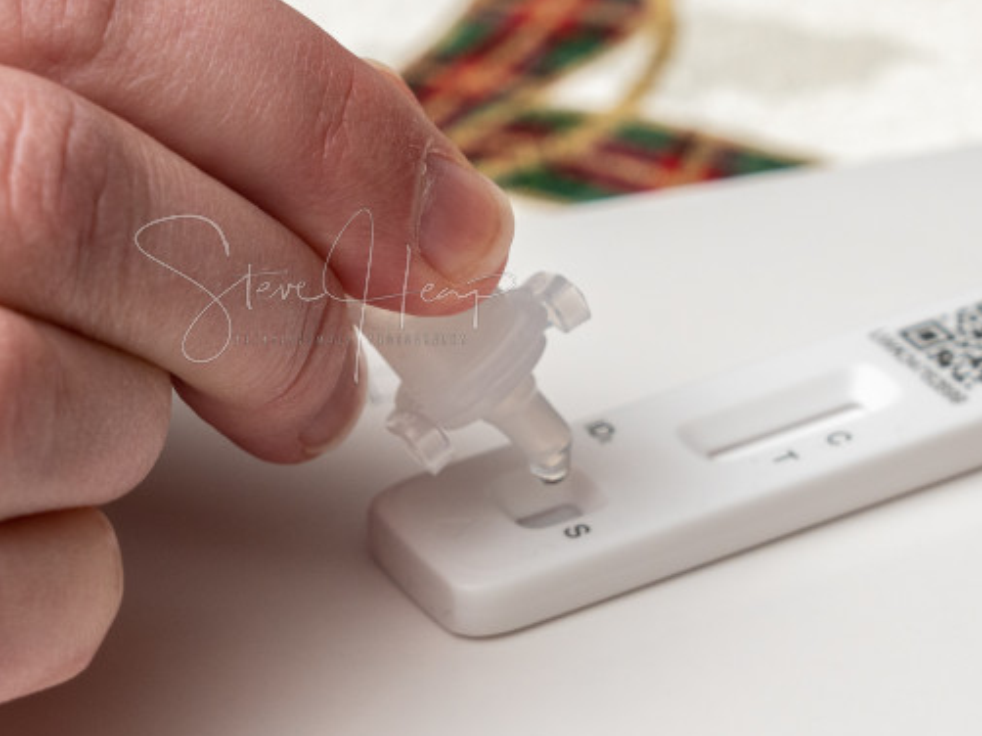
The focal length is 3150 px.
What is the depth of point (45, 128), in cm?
23.3
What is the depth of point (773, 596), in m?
0.269
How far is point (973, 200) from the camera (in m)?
0.312
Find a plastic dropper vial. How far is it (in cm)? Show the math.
Position in the image: (478, 372)
Opposite edges: (400, 382), (589, 316)
Apparent size = √((589 - 400)² + (382 - 316)²) = 200 px
Physical size ≈ 1.7 cm
Depth = focal length · physical size / apparent size = 3150 · 1.7 / 200 = 26.8 cm
